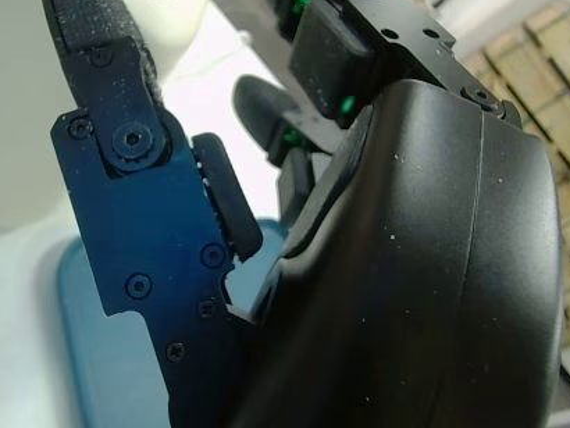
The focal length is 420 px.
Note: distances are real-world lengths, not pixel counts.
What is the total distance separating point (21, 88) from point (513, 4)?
3121mm

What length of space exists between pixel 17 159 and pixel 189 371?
0.160 meters

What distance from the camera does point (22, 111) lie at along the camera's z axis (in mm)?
163

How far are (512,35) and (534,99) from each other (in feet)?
1.390

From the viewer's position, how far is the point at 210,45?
1.619ft

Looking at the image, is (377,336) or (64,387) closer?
(377,336)

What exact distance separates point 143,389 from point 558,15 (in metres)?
3.040

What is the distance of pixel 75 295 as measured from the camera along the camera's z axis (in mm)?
238

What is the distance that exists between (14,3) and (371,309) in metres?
0.149

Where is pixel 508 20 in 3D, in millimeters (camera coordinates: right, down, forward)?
(1410, -1226, 2611)

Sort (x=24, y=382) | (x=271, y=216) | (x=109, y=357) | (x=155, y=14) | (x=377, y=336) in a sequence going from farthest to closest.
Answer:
(x=271, y=216)
(x=109, y=357)
(x=24, y=382)
(x=155, y=14)
(x=377, y=336)

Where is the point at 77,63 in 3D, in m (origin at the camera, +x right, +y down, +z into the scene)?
(-0.037, -0.027, 0.072)

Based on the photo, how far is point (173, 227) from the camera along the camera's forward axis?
0.072m

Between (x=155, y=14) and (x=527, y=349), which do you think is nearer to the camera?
(x=527, y=349)

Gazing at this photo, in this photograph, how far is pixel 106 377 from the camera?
234mm

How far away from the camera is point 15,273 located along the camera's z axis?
0.734ft

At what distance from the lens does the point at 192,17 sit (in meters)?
0.157

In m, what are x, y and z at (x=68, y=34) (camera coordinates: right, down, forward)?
(-0.039, -0.033, 0.072)

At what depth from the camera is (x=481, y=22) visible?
8.787ft

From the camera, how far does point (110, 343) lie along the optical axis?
0.243 m

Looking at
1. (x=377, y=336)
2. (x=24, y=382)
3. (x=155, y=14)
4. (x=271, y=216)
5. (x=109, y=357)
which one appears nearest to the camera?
(x=377, y=336)

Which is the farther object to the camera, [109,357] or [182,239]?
[109,357]

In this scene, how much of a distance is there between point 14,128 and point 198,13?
0.299 ft
